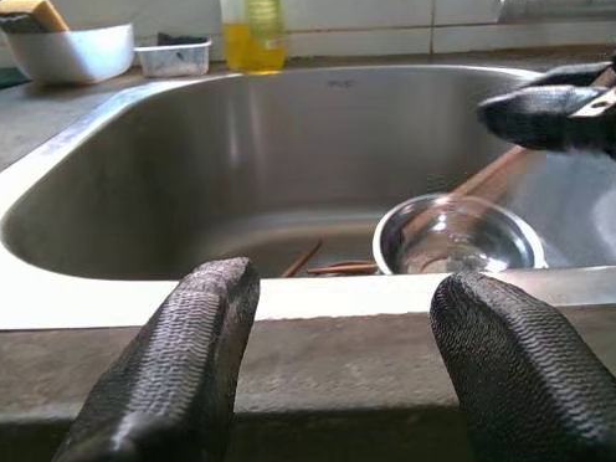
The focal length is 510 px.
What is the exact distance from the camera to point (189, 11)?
1.975ft

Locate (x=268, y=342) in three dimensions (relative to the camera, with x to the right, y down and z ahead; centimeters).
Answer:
(-1.1, 3.2, 14.8)

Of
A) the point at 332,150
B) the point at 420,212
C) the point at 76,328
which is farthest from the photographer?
the point at 332,150

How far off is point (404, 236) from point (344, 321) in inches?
15.07

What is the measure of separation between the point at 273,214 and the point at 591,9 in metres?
0.405

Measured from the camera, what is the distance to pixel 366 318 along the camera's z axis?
0.155 meters

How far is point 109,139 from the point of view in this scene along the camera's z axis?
0.405 meters

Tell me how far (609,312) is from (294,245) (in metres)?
0.469

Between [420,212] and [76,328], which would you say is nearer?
[76,328]

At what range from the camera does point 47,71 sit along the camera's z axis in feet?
1.720

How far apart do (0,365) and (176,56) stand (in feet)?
1.525

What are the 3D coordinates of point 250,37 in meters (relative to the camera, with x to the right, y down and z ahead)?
(-0.063, -0.212, 0.552)

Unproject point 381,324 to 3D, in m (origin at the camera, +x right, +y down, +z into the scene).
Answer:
(0.022, 0.028, 0.152)

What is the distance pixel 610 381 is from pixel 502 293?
0.078 ft

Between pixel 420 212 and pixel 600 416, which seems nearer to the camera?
pixel 600 416

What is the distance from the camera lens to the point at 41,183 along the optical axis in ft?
0.969

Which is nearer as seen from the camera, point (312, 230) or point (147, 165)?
point (147, 165)

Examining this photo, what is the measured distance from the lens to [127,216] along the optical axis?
0.421 metres

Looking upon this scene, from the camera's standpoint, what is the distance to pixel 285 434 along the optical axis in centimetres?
12.8

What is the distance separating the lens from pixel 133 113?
1.500ft

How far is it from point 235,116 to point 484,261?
31.2cm

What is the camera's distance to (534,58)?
1.890ft

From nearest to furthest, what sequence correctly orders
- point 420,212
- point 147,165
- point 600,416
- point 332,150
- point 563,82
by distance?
point 600,416 < point 563,82 < point 147,165 < point 420,212 < point 332,150
